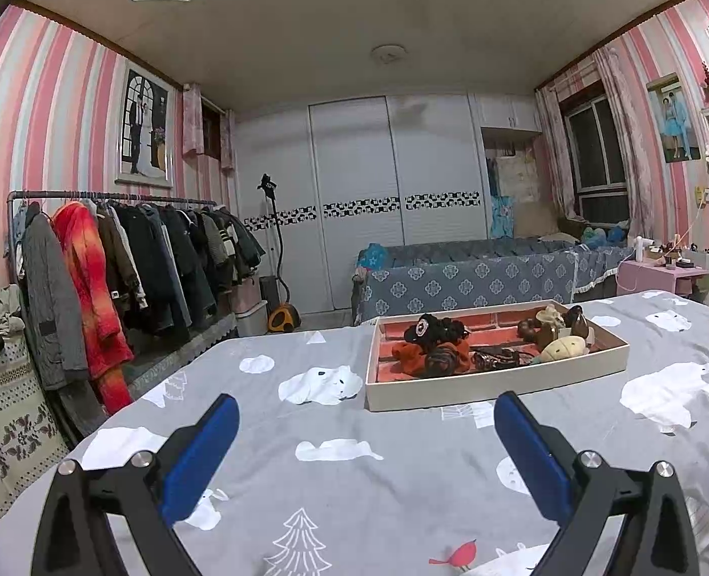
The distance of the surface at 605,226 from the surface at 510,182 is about 1.37 m.
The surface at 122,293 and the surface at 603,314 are 1.66 m apart.
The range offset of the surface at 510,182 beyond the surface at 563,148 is 0.69 m.
